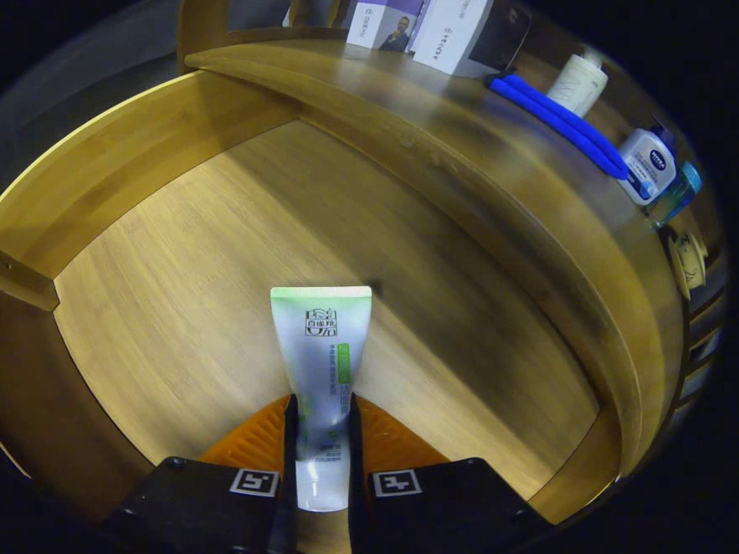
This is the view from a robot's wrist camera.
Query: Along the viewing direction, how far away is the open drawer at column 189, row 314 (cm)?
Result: 14.2 centimeters.
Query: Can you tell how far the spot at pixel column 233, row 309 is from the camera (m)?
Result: 0.150 meters.
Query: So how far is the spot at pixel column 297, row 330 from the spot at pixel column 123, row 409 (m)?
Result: 0.140 meters.
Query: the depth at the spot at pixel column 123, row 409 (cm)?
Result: 10.0 centimeters.
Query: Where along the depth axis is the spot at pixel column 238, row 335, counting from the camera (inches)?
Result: 5.7 inches.
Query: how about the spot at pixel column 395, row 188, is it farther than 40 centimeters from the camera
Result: No.
